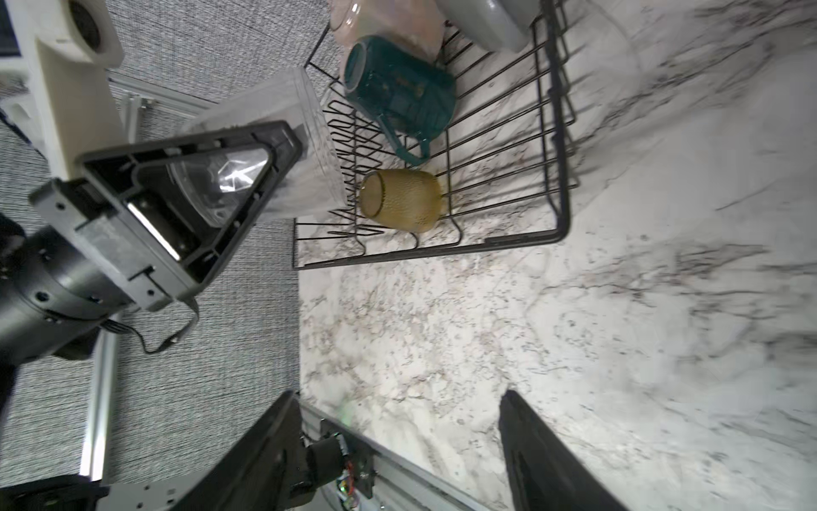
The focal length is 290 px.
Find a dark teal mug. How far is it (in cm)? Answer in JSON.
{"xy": [398, 89], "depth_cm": 29.1}
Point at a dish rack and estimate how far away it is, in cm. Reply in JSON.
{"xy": [503, 150], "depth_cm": 30.0}
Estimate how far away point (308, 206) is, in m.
0.167
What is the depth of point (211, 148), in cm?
12.8
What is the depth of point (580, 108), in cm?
24.8
